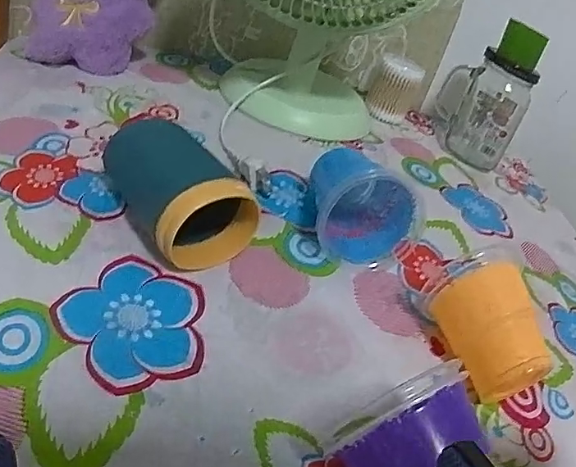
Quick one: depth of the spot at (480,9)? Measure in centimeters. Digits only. 60.6
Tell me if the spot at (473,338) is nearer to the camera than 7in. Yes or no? no
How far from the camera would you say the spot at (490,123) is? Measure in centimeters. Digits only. 55.3
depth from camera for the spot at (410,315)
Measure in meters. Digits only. 0.336
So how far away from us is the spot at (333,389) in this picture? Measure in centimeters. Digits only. 26.8
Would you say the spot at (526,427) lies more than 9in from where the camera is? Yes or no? yes
